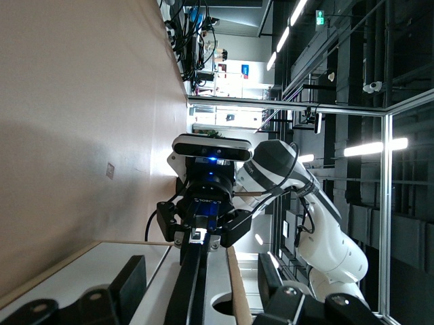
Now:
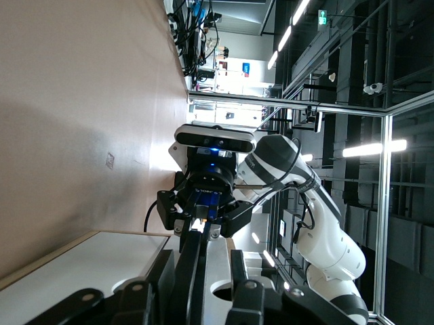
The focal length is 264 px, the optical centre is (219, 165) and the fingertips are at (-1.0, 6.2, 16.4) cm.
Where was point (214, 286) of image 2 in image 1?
[214, 299]
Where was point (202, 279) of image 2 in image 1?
[202, 292]
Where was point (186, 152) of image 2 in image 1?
[184, 162]
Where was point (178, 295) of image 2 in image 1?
[177, 310]
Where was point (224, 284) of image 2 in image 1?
[223, 296]
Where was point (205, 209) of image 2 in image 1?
[205, 219]
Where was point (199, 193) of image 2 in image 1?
[198, 204]
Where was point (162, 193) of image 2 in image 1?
[161, 205]
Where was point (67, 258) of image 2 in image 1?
[69, 271]
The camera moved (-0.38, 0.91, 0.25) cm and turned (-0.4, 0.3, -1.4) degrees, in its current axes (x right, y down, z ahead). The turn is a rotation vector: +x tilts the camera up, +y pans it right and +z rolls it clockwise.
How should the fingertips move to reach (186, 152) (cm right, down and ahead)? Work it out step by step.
Same point in image 1: (184, 162)
Lens distortion: small
Corrected for the turn = (184, 162) rotated by (0.4, -0.3, 1.4) degrees = (183, 159)
Disparity in y = 159 - 152 = 7 px, too small to triangulate
Estimated depth ~ 37.4 cm
Right of the camera = (x - centre x) * depth / focal length = (186 - 219) * 37.4 / 264 = -4.7 cm
Down from the camera = (y - centre y) * depth / focal length = (152 - 165) * 37.4 / 264 = -1.8 cm
Offset = (right, down, depth) - fingertips = (-4.7, -1.8, 37.4) - (-1.0, 6.2, 16.4) = (-3.7, -8.0, 21.0) cm
Between the fingers? no
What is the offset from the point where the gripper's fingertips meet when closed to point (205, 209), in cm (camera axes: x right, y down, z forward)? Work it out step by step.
Same point in image 1: (205, 219)
Lens distortion: small
Corrected for the turn = (205, 219) rotated by (0.4, -0.3, 1.4) degrees = (202, 217)
Disparity in y = 217 - 209 = 8 px, too small to triangulate
Estimated depth ~ 32.2 cm
Right of the camera = (x - centre x) * depth / focal length = (205 - 219) * 32.2 / 264 = -1.7 cm
Down from the camera = (y - centre y) * depth / focal length = (209 - 165) * 32.2 / 264 = 5.4 cm
Offset = (right, down, depth) - fingertips = (-1.7, 5.4, 32.2) - (-1.0, 6.2, 16.4) = (-0.7, -0.8, 15.8) cm
Between the fingers? no
